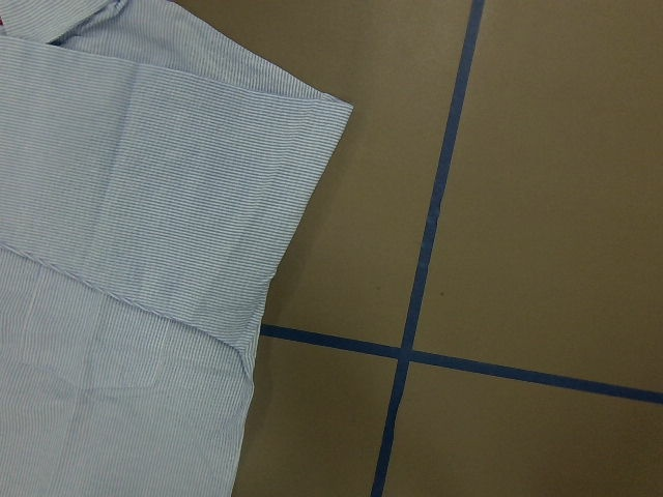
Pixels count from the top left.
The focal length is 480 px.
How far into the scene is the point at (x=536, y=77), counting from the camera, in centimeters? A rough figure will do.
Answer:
40 centimeters
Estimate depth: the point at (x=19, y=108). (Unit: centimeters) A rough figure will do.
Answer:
38 centimeters
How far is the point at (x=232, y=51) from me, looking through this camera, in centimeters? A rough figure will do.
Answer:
39 centimeters
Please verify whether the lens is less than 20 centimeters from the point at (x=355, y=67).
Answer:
no
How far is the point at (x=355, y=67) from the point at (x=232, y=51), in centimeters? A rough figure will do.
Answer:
10 centimeters
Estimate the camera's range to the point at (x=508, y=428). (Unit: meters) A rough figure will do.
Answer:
0.42 meters
